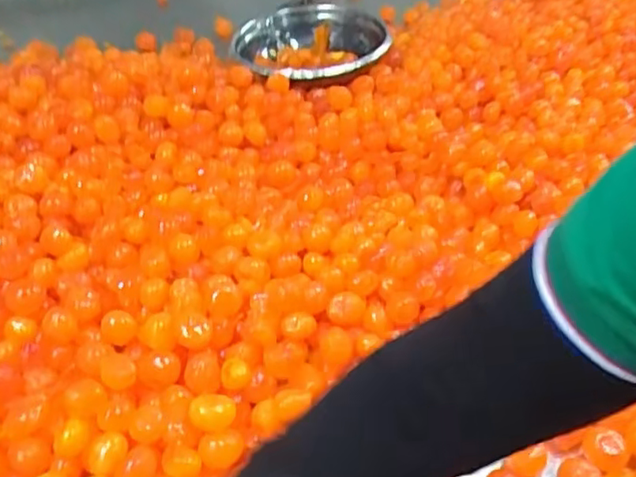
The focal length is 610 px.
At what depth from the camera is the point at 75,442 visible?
1.464 feet

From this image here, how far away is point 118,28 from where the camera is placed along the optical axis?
1.32 m

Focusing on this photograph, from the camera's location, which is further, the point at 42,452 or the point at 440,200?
the point at 440,200

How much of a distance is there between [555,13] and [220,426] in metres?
0.91

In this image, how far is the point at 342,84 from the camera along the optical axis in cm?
82.3

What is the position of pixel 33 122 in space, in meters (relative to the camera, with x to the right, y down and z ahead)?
(-0.313, -0.128, 0.691)

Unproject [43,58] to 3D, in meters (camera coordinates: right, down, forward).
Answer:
(-0.406, -0.268, 0.932)

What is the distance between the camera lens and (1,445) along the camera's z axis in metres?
0.45

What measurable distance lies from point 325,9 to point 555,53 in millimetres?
360

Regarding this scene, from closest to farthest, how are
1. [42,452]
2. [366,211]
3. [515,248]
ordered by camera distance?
[42,452] < [515,248] < [366,211]

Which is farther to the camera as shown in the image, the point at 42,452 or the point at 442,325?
the point at 42,452

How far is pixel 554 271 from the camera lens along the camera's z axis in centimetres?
24.1

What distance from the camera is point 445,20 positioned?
3.292 ft

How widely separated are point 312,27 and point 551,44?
0.37 meters

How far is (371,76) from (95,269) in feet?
1.48

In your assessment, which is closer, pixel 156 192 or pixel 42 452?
pixel 42 452

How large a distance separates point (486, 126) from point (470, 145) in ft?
0.34

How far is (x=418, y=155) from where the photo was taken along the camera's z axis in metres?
0.73

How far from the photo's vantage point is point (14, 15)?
119.5cm

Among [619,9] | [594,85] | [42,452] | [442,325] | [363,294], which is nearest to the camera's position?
[442,325]

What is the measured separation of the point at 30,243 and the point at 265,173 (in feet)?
0.83

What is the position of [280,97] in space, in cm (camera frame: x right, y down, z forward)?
(-4.8, -17.9, 78.1)

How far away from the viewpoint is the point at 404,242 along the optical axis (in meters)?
0.63
